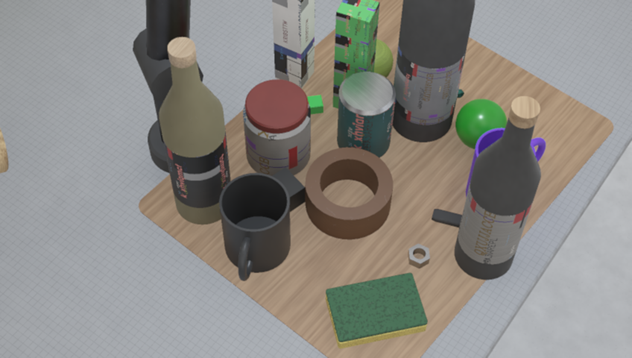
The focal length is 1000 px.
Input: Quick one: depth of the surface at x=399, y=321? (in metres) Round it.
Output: 1.2
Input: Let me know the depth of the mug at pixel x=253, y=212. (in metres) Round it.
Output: 1.3
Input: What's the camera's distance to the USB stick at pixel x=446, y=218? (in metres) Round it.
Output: 1.3
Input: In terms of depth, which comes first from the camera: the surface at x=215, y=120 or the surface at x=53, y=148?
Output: surface at x=215, y=120
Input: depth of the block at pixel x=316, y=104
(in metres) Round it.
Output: 1.4
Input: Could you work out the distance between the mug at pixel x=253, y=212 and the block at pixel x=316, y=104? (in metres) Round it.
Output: 0.2
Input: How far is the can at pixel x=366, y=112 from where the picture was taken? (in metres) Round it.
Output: 1.3
